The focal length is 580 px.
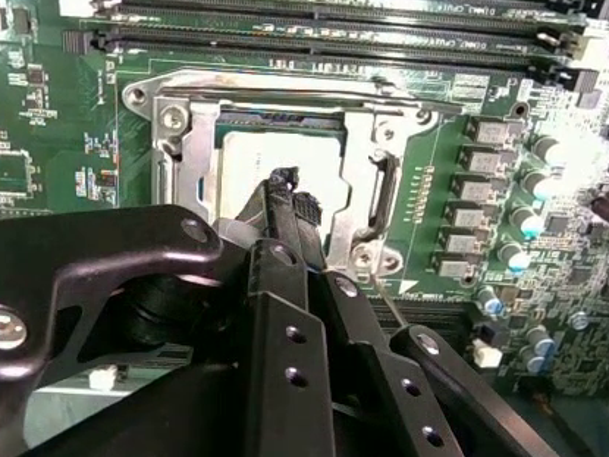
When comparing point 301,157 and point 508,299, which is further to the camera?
point 508,299

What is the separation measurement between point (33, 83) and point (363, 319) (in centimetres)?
13.3

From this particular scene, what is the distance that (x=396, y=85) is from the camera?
19.2 cm

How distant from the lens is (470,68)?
0.19 metres

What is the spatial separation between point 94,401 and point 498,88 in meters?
0.18

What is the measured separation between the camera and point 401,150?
0.20 m

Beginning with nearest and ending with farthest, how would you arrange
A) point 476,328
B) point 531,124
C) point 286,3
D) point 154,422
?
point 154,422 < point 286,3 < point 531,124 < point 476,328

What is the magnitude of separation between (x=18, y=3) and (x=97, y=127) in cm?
4.3

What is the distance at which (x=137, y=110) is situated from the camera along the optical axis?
7.28 inches

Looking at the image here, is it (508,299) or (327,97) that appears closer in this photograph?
(327,97)

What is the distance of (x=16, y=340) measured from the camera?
0.07 m

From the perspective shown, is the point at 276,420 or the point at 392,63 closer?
the point at 276,420

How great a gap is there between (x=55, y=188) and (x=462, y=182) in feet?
0.46

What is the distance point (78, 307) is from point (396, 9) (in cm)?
13.6

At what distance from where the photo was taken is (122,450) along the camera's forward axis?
0.07 metres

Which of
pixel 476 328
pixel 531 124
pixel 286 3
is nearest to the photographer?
pixel 286 3

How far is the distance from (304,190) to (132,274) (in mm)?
106

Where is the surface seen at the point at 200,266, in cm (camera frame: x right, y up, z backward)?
(-1.9, -0.7, -10.7)

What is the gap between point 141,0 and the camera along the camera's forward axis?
168mm

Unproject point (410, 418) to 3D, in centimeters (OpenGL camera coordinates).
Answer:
(1.6, -2.8, -8.8)

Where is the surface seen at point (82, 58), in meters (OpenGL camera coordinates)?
(-0.070, 0.054, -0.177)

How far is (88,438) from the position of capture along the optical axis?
6.7cm

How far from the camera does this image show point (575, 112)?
20.5 centimetres
